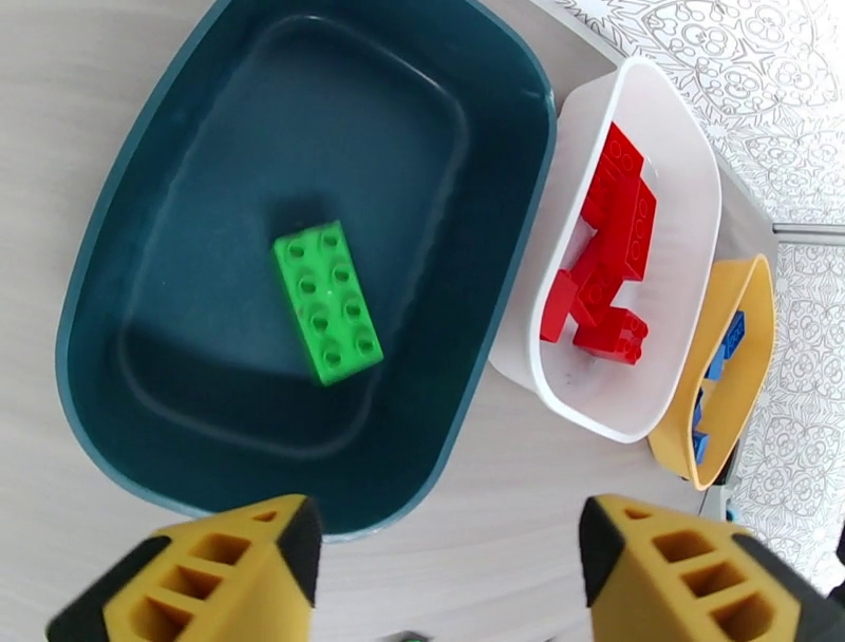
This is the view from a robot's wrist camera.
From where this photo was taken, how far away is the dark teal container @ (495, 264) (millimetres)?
194 mm or so.
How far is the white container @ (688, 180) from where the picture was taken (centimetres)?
Maybe 31.0 cm.
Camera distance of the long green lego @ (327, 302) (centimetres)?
Close to 18.5 cm.
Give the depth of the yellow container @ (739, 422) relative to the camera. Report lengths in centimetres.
I'd say 39.6 cm.
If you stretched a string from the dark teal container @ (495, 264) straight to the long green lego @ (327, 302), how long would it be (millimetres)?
Close to 74 mm.
